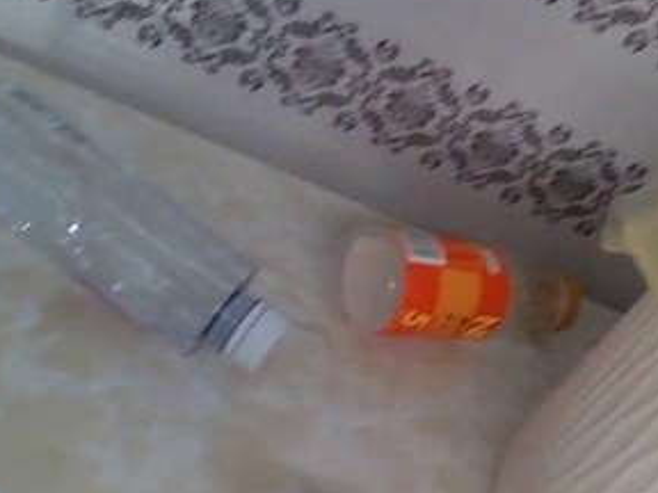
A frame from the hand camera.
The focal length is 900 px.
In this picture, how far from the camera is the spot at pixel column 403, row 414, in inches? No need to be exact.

Approx. 19 inches

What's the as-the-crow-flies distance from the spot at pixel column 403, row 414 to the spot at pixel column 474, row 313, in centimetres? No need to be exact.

Approx. 7 centimetres

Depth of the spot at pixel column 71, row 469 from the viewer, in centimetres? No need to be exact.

Approx. 40 centimetres

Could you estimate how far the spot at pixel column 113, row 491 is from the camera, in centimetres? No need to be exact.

Approx. 40 centimetres

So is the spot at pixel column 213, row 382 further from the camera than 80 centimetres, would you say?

No

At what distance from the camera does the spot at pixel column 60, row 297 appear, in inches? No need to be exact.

Approx. 18 inches

